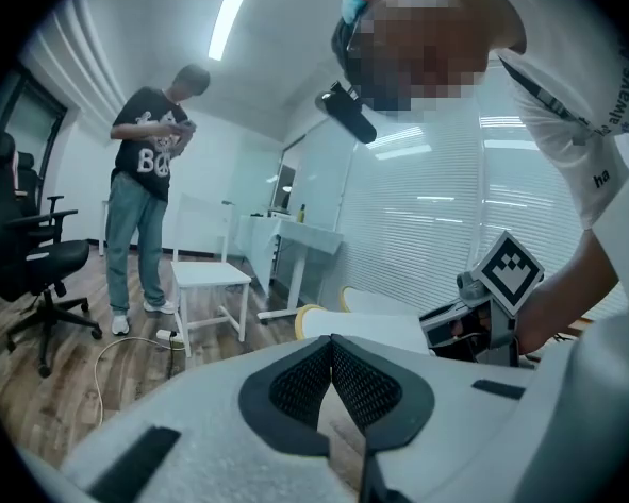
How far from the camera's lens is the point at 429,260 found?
789 millimetres

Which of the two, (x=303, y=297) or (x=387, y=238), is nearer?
(x=387, y=238)

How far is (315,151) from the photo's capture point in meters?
1.89

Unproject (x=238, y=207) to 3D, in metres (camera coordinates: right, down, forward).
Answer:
(-1.310, -0.758, 2.622)

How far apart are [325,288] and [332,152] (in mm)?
1447

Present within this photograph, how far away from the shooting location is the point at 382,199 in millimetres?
1078

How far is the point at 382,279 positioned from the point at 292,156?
273.6cm

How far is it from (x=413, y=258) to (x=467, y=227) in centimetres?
35.8

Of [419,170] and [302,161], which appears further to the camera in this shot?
[302,161]

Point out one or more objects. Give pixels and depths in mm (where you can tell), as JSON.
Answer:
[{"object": "black swivel office chair", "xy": [31, 262]}, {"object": "plain white wooden chair", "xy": [209, 278], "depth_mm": 724}]

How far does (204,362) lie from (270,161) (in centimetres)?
313.0

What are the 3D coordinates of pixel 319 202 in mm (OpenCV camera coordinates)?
(54, -522, 1668)

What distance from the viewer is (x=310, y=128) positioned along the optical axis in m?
2.06

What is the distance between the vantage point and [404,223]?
931mm

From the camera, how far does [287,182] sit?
2.86 m

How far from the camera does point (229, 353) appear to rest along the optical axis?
74.8 cm

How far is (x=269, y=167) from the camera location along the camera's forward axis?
2.79 metres

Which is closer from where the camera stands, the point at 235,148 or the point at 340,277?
the point at 340,277
